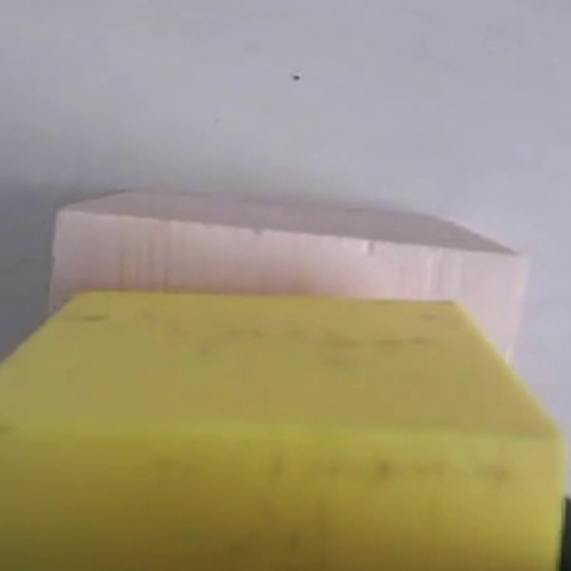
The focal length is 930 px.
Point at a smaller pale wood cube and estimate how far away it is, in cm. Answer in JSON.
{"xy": [122, 241], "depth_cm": 16.1}
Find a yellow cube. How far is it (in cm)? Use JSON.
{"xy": [257, 526], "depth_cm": 8.7}
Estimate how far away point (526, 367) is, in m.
0.240
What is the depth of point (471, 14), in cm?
22.9
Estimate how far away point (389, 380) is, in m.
0.102
